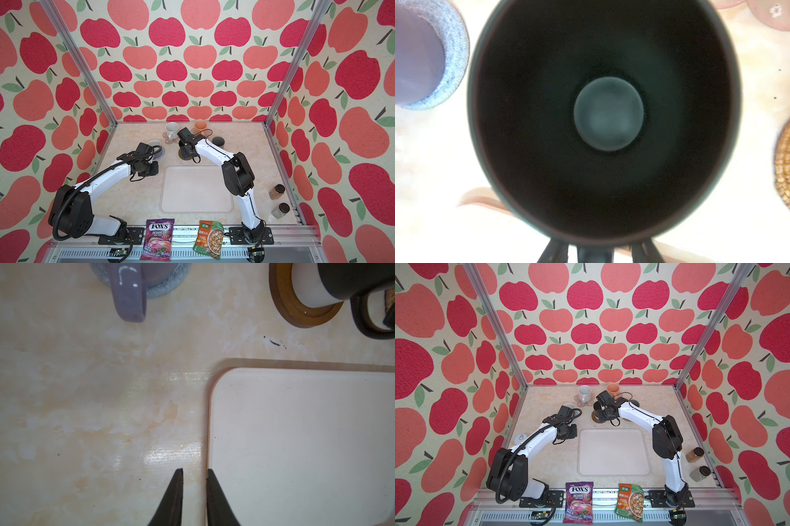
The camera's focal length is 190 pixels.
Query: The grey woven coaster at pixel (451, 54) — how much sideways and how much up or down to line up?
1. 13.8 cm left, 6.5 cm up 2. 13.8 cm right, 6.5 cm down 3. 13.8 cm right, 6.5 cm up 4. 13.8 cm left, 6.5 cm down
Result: 1. 13.8 cm left, 6.5 cm up
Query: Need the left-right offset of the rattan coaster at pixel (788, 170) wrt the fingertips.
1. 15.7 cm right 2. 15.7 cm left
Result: 1. 15.7 cm right
